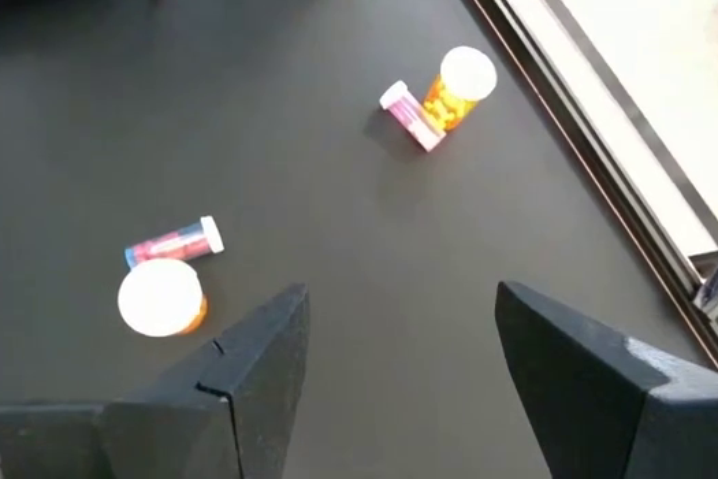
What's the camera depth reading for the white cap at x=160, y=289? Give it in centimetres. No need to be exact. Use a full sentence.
Along the camera's viewing axis, the white cap at x=160, y=289 is 26 cm out.

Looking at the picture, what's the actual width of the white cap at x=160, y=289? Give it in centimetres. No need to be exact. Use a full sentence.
A gripper closing on the white cap at x=160, y=289 needs an opening of about 5 cm.

